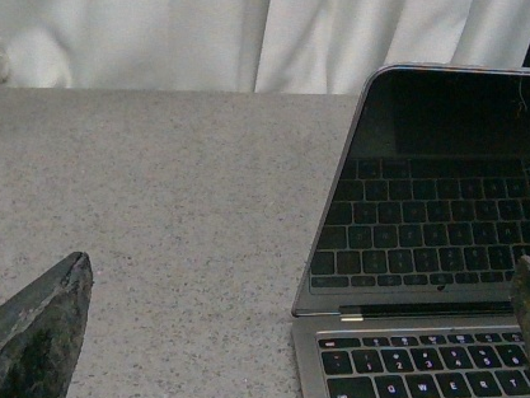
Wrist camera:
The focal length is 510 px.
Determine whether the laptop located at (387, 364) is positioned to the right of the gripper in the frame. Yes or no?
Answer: Yes
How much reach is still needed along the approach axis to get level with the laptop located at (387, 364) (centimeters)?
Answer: About 14.1 cm
